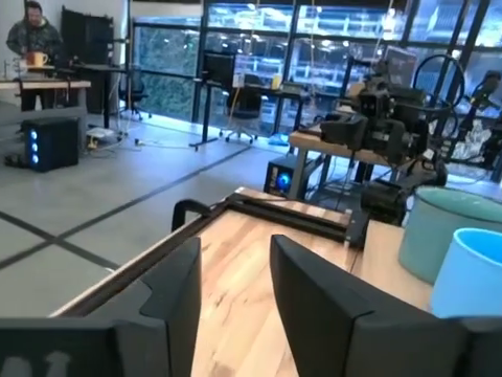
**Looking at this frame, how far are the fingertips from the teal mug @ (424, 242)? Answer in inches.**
Estimated at 15.5 in.

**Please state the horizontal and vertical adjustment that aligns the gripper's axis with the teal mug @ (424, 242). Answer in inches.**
It's 10.0 in to the right and 5.5 in down in the gripper's frame.

